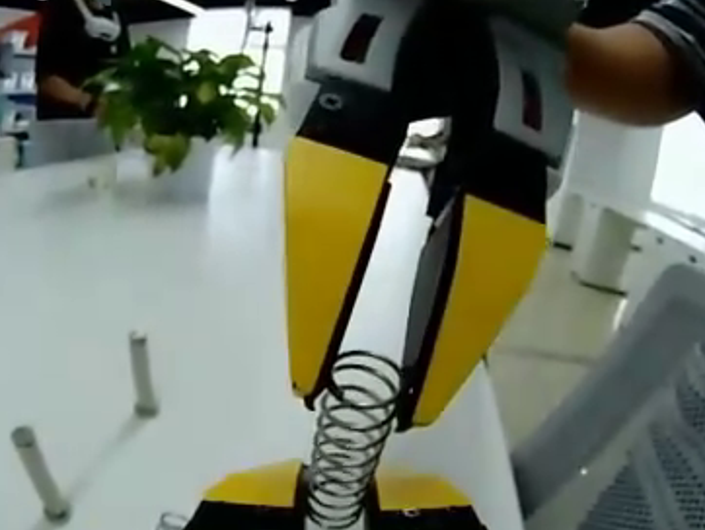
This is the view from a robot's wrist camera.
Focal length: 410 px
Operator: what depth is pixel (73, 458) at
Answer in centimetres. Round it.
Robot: It's about 18 centimetres away.
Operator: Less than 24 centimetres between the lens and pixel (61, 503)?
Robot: yes
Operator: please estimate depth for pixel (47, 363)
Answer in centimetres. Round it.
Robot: Approximately 24 centimetres.
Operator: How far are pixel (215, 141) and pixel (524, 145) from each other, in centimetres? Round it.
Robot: Just about 76 centimetres.
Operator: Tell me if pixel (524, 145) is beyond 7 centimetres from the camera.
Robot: yes
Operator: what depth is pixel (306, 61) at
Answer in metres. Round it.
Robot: Maybe 0.09 metres.
